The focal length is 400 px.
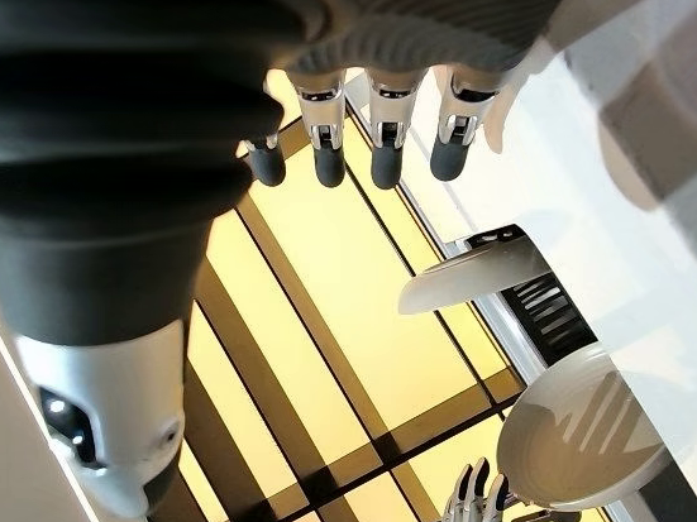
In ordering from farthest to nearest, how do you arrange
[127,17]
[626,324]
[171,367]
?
[626,324] > [171,367] > [127,17]

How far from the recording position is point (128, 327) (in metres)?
0.06

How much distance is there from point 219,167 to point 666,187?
0.10 metres

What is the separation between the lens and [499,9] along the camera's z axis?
0.07 metres

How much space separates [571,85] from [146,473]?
130 mm

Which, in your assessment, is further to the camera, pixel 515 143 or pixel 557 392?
pixel 557 392

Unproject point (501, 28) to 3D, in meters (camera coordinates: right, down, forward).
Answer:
(0.028, -0.043, 0.078)

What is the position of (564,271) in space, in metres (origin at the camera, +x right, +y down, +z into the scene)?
(0.086, 0.004, 0.163)

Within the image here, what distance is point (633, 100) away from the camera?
0.308 ft

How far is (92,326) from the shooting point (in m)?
0.06

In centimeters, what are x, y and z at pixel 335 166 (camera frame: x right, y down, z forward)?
(-0.6, -4.2, 18.0)

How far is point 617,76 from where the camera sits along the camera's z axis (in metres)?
0.10

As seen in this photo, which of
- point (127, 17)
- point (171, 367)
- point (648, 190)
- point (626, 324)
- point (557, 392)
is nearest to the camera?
point (127, 17)

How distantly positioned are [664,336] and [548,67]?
87 mm

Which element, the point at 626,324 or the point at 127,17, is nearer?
the point at 127,17

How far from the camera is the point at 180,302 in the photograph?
0.217 ft

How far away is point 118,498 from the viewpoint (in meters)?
0.07

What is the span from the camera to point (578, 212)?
5.16 inches

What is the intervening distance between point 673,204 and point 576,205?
0.120 ft

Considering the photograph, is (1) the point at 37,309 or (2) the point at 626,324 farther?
(2) the point at 626,324

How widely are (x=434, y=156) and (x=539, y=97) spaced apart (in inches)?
1.73

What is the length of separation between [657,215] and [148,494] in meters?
0.13

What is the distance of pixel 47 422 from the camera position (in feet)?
0.21
